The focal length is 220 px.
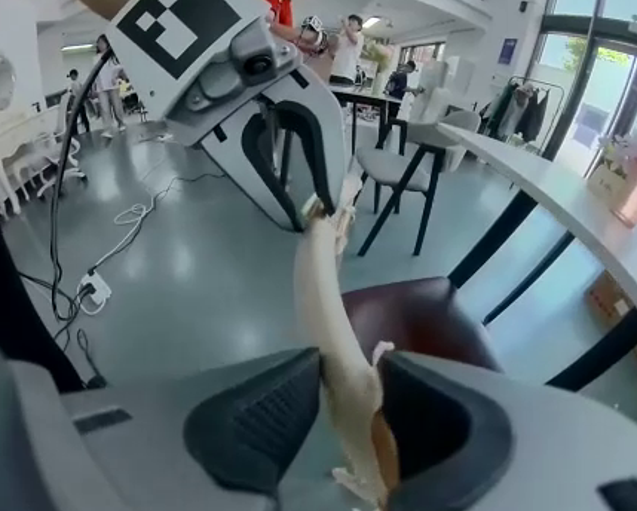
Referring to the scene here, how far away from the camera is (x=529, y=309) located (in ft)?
3.129

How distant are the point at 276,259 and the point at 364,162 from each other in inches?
25.51

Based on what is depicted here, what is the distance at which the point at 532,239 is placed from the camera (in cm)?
148.3

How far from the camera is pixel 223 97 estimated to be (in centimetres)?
12.8

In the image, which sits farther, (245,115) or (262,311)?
(262,311)

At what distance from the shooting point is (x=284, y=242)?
122.5 cm

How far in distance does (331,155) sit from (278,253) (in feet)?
3.410

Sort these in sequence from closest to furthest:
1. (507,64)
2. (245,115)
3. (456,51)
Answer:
(245,115), (507,64), (456,51)

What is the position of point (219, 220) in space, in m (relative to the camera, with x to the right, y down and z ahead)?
(-0.607, -0.205, 1.325)

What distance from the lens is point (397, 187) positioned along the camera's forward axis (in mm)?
906

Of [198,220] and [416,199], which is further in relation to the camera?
[416,199]

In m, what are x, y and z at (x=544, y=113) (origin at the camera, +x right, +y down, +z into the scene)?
(2.980, -1.927, 1.747)

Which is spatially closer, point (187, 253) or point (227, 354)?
point (227, 354)

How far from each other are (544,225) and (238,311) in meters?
2.972

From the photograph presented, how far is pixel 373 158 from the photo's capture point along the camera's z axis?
1.080m

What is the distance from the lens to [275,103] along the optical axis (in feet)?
0.457

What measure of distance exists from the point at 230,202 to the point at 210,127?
1.450 metres

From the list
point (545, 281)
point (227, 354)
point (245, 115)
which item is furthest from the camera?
point (545, 281)

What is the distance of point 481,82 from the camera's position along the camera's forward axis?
8.650ft

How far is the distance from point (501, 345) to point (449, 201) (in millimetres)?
1352

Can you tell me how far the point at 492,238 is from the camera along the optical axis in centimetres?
45.5

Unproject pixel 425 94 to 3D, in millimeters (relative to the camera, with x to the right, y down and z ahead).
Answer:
(2206, -3504, 3778)

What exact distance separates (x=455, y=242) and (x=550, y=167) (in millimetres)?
1024
